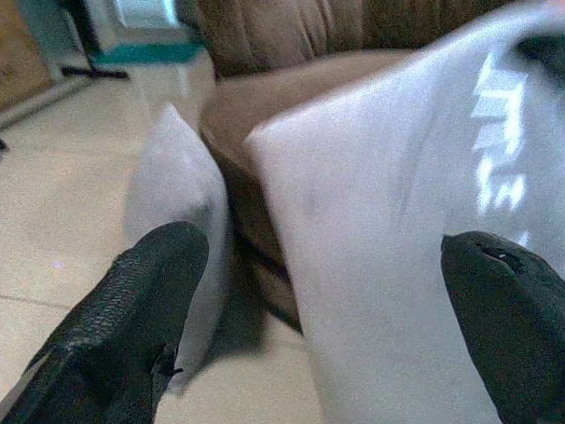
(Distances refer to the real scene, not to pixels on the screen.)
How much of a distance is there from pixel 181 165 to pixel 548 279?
0.423 meters

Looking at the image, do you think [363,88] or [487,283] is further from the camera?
[363,88]

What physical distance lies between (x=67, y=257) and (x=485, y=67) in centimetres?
90.0

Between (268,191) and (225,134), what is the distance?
18.0 centimetres

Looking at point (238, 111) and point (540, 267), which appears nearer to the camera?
point (540, 267)

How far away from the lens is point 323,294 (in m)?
0.329

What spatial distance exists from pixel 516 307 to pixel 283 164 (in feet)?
0.921

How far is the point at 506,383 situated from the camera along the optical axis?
73 millimetres

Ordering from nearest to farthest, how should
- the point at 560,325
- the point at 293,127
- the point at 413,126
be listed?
the point at 560,325 < the point at 413,126 < the point at 293,127

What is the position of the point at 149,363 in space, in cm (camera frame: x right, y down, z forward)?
(-2.4, 2.8, 6.9)

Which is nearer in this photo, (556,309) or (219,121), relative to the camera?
(556,309)

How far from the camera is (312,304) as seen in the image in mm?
341

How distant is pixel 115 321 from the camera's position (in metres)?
0.061

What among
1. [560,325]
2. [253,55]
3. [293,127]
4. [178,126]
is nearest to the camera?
[560,325]

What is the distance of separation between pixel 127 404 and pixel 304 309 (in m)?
0.299

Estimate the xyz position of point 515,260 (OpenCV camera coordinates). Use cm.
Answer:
(4.8, 1.0, 7.7)

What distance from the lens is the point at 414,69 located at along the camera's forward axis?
25.1 centimetres

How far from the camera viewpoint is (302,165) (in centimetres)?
32.6

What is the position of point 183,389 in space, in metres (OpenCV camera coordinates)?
(-0.161, 0.290, 0.613)

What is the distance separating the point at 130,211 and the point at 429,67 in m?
0.383

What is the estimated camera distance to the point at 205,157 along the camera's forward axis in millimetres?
484

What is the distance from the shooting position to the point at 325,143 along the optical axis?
0.309 metres

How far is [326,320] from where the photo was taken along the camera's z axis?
1.094 ft
